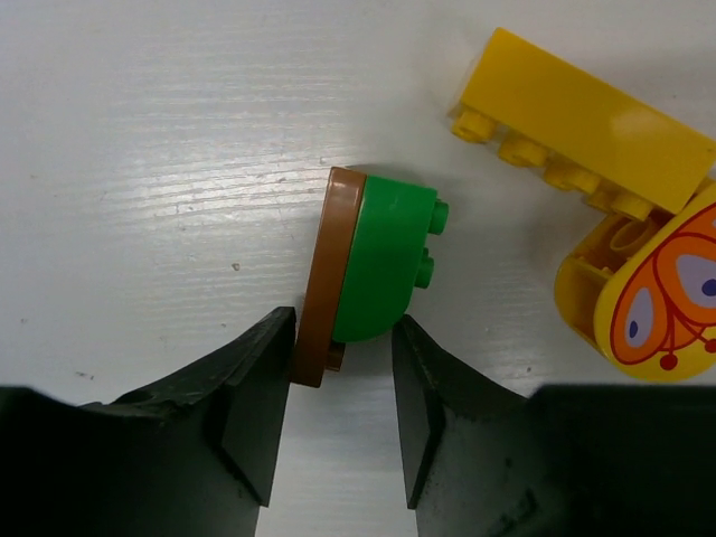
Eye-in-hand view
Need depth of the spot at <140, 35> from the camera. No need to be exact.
14cm
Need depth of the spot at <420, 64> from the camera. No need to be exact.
14cm
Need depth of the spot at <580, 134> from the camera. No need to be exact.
11cm
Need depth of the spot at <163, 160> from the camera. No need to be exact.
15cm
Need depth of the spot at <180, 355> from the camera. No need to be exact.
16cm
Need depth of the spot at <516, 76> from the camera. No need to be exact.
11cm
